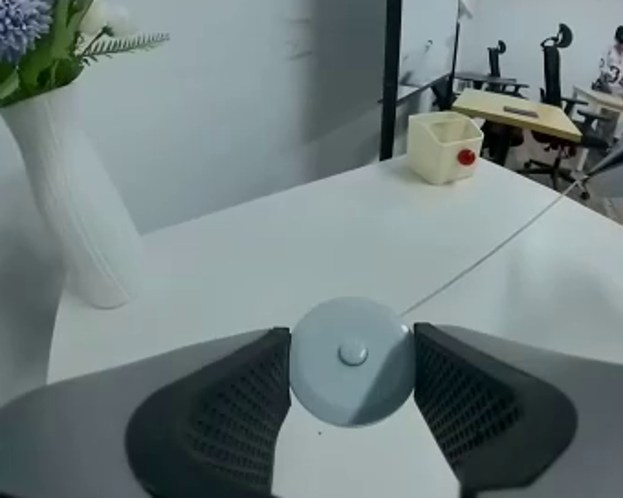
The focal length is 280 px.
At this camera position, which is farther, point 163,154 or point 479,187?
point 163,154

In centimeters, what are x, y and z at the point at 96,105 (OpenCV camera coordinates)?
(-38.3, -22.4, 37.6)

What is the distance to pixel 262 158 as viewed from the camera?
782 mm

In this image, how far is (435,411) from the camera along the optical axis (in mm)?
87

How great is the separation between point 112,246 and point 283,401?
0.283 meters

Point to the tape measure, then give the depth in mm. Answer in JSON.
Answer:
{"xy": [350, 359], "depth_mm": 97}

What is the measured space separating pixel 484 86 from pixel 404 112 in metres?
1.762

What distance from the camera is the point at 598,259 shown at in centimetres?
27.9

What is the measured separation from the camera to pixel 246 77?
0.607 meters

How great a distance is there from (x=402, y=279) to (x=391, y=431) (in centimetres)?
16.4

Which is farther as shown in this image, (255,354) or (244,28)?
(244,28)

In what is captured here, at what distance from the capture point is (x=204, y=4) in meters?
0.423

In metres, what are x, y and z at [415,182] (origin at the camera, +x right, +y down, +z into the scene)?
(0.192, -0.120, 0.474)

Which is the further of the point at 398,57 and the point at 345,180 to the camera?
the point at 398,57

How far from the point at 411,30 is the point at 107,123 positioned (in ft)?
2.547

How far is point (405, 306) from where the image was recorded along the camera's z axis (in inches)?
11.26

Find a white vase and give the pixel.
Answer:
(72, 200)

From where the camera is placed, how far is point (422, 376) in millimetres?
95

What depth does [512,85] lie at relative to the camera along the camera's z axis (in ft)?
7.608
